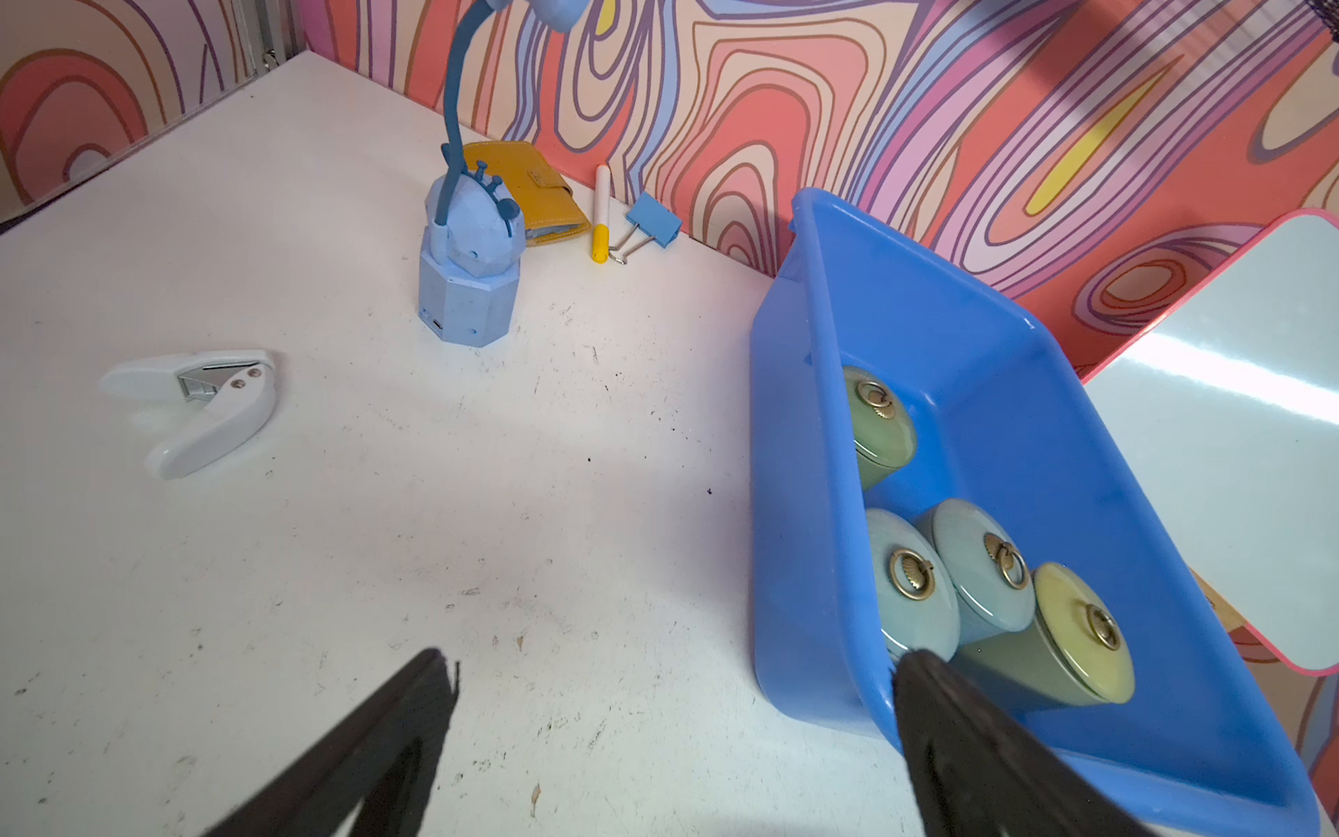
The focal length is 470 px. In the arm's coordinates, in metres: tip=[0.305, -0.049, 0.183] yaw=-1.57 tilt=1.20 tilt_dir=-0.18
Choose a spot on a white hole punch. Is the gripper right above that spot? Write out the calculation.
White hole punch: at (229, 416)
Going straight down, the gripper lands at: (515, 760)
Error right in the picture ≈ -0.161 m
Error up in the picture ≈ 0.117 m
Picture right, in the arm's axes = (cos(yaw), sin(yaw)) = (cos(-1.57), sin(-1.57)) = (0.001, -1.000)
Picture up, in the arm's axes = (-sin(yaw), cos(yaw)) = (1.000, 0.001)
Move = error right * picture right + error up * picture up = -0.161 * (0.001, -1.000) + 0.117 * (1.000, 0.001) = (0.117, 0.161) m
Goal = tip + move = (0.305, -0.049) + (0.117, 0.161) = (0.422, 0.112) m
Distance to move = sqrt(0.117^2 + 0.161^2) = 0.199 m
Lined up (within 0.02 m)? 0.199 >= 0.02, so no
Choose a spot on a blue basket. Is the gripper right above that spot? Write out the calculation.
Blue basket: at (818, 361)
Going straight down, the gripper lands at: (515, 760)
Error right in the picture ≈ 0.114 m
Error up in the picture ≈ 0.172 m
Picture right, in the arm's axes = (cos(yaw), sin(yaw)) = (cos(-1.57), sin(-1.57)) = (0.001, -1.000)
Picture up, in the arm's axes = (-sin(yaw), cos(yaw)) = (1.000, 0.001)
Move = error right * picture right + error up * picture up = 0.114 * (0.001, -1.000) + 0.172 * (1.000, 0.001) = (0.172, -0.114) m
Goal = tip + move = (0.305, -0.049) + (0.172, -0.114) = (0.477, -0.163) m
Distance to move = sqrt(0.172^2 + (-0.114)^2) = 0.206 m
Lined up (within 0.02 m)? 0.206 >= 0.02, so no
